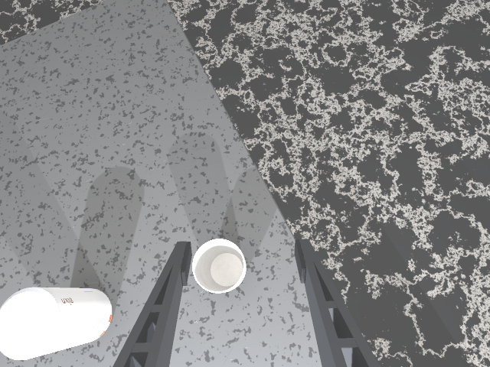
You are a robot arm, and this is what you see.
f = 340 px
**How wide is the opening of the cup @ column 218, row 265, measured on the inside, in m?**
0.055 m

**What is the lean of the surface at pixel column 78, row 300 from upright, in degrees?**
0°

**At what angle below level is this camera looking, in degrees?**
72°

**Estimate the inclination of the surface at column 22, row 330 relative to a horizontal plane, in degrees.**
0°

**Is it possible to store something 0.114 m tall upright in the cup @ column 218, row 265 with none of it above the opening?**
no

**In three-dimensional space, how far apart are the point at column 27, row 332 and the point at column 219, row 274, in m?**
0.209 m

